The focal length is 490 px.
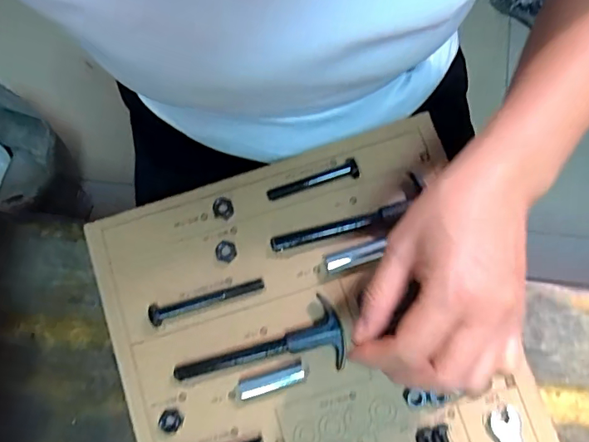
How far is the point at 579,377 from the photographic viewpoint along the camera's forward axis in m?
0.372

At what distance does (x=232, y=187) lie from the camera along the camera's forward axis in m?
0.408

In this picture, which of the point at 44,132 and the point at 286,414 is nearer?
the point at 286,414

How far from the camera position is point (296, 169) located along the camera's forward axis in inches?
16.01

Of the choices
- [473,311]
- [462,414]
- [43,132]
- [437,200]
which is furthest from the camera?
[43,132]

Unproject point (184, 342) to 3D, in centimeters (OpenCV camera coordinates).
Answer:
(-8.6, 9.6, 38.9)

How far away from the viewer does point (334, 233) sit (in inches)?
15.43

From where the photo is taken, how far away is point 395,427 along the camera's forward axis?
0.370 m

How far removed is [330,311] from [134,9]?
242 mm

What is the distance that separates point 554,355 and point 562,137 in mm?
176

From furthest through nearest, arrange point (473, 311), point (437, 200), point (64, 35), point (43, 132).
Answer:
point (64, 35) > point (43, 132) > point (437, 200) > point (473, 311)

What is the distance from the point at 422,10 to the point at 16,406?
0.405m

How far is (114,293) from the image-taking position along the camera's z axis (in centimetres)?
39.6

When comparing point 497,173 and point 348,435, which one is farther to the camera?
point 348,435

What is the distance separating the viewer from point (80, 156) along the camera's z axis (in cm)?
118.5

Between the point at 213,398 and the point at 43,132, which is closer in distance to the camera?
the point at 213,398

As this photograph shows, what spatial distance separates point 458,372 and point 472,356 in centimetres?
1.1

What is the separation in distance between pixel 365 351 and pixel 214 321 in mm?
156

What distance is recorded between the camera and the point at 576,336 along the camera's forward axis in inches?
14.82

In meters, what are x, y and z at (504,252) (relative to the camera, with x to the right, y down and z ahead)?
(0.115, 0.018, 0.266)

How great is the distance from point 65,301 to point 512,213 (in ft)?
1.123

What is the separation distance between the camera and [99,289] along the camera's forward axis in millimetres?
399

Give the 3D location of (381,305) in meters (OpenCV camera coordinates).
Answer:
(0.051, 0.049, 0.283)
